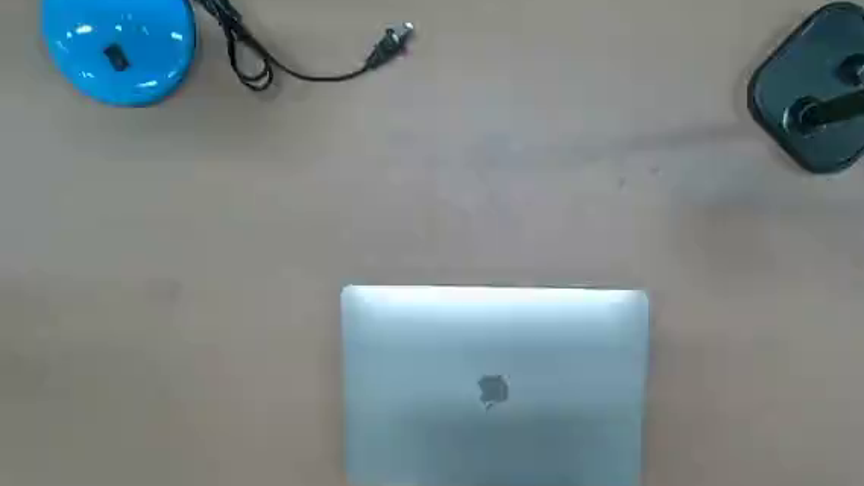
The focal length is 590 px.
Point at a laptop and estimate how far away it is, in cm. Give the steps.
Pixel: (480, 386)
Edges: (345, 386), (644, 390)
Apparent size = sqrt((644 - 345)**2 + (390 - 386)**2) = 299 px
Actual size ~ 30.3 cm
Depth = focal length * actual size / apparent size = 590 * 30.3 / 299 = 59.8 cm
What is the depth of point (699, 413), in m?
0.605
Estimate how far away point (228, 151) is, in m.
0.570
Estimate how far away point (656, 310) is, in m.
0.587
